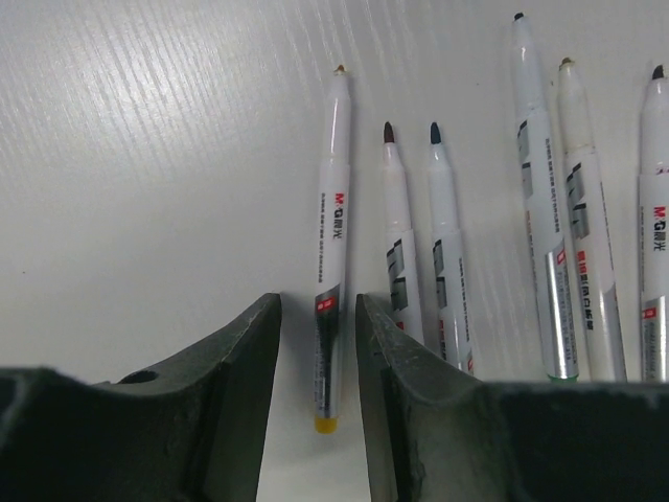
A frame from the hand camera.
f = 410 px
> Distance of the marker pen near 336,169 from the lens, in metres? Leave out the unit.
0.139
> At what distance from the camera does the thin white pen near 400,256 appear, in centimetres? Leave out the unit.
14.0
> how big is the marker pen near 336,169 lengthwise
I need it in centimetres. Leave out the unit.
13.1
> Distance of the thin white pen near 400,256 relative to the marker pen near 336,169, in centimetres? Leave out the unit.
3.7
